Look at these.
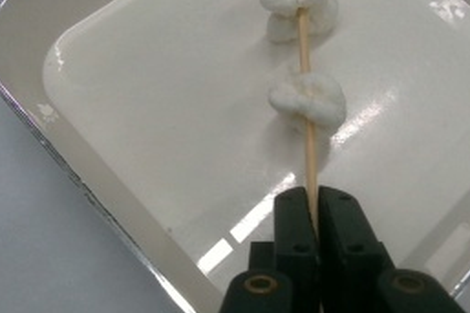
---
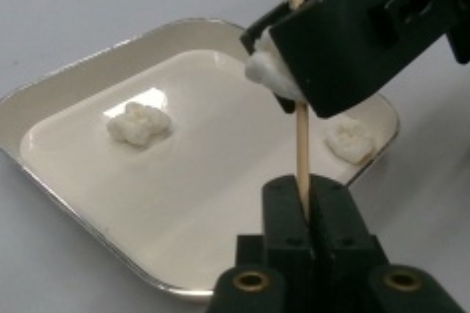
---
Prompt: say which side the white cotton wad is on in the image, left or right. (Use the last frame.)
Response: left

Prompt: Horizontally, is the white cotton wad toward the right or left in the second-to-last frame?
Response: right

